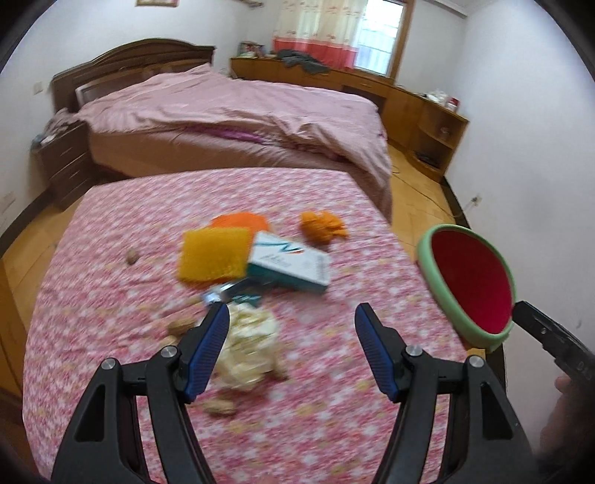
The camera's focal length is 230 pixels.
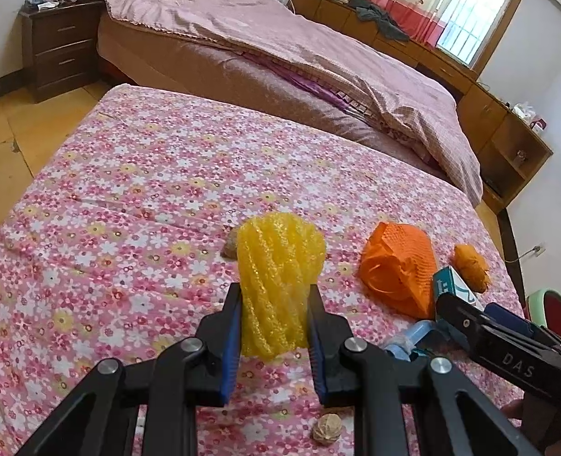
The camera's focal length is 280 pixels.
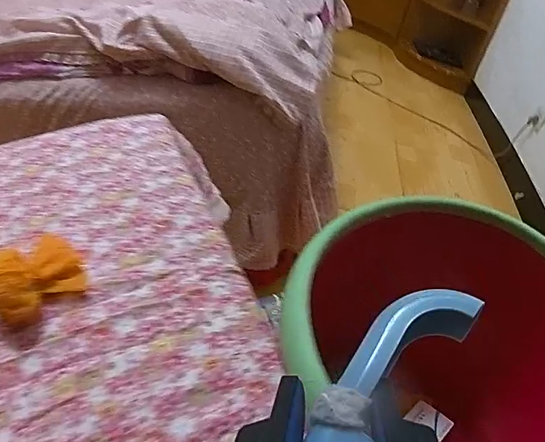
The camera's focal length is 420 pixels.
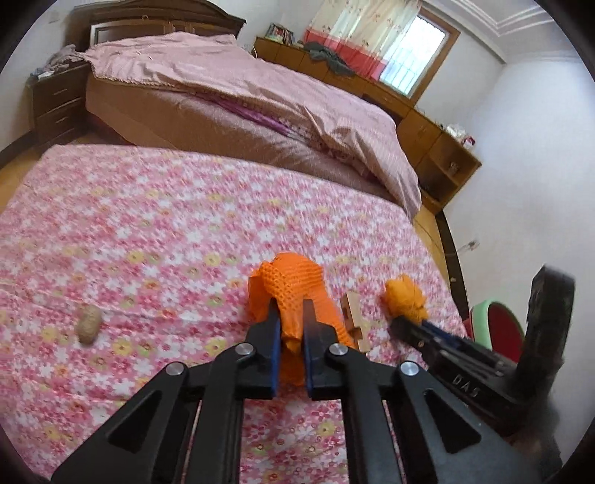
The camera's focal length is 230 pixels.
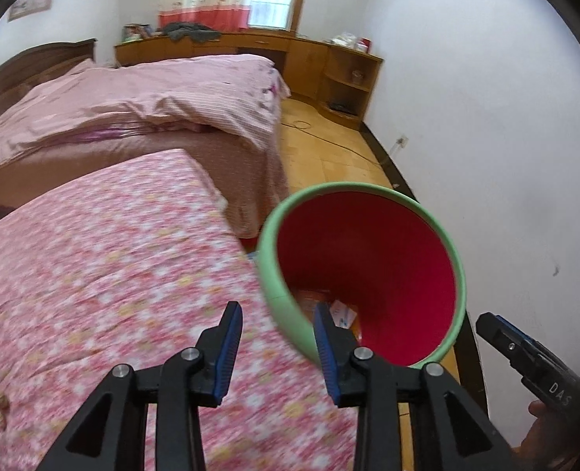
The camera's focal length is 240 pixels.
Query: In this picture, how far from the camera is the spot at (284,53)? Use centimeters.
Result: 223.2
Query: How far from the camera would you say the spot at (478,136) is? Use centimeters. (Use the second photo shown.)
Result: 221.5
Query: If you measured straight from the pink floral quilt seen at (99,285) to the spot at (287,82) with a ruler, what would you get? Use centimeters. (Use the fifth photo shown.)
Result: 295.9
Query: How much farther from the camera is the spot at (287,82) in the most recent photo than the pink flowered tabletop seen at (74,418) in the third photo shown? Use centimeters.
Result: 227.4
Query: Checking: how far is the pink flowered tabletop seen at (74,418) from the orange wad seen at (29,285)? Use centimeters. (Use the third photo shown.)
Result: 8.3
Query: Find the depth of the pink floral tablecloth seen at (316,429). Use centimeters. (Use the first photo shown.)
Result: 15.0
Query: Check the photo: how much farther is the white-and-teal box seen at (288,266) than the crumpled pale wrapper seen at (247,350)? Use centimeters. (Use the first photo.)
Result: 8.2
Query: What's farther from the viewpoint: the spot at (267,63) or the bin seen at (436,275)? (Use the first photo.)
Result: spot at (267,63)
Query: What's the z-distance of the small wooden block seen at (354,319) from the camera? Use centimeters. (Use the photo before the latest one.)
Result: 16.6
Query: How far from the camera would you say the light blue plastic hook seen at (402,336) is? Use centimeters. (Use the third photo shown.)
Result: 11.8
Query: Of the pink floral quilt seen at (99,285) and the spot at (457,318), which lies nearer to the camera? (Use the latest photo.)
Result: pink floral quilt seen at (99,285)
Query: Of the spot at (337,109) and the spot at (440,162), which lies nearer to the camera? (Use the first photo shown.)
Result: spot at (337,109)
